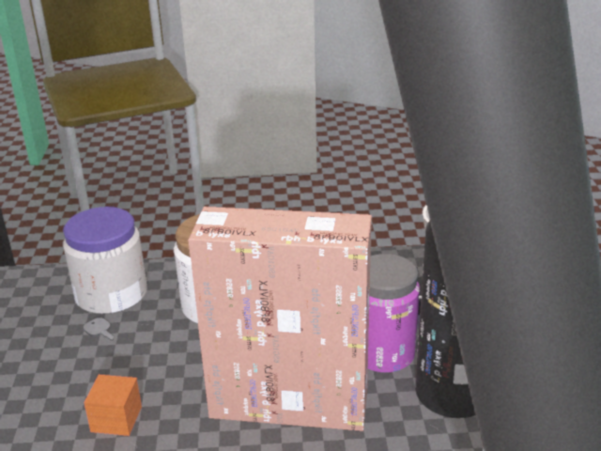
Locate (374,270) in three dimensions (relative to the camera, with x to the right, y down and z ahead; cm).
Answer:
(7.2, 4.4, 79.6)

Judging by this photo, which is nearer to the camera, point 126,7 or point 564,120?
point 564,120

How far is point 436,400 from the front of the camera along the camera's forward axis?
0.772 metres

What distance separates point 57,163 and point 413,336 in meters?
2.655

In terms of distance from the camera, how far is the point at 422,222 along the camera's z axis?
2.778 meters

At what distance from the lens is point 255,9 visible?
2.754 metres

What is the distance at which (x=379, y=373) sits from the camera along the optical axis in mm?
830

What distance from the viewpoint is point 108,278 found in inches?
35.18

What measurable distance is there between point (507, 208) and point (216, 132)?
270.5 centimetres

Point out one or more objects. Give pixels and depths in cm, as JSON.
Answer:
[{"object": "jar", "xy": [104, 259], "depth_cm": 88.0}]

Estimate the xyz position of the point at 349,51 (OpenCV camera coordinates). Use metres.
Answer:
(0.215, -0.759, 3.538)

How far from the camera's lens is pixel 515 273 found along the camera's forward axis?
345 millimetres

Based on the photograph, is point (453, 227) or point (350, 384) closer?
point (453, 227)

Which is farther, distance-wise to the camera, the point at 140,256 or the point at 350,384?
the point at 140,256

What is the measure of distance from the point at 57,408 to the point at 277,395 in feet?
0.733

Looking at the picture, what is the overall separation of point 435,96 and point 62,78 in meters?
2.614

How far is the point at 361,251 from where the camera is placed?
65.6 cm

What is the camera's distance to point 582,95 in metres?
3.236
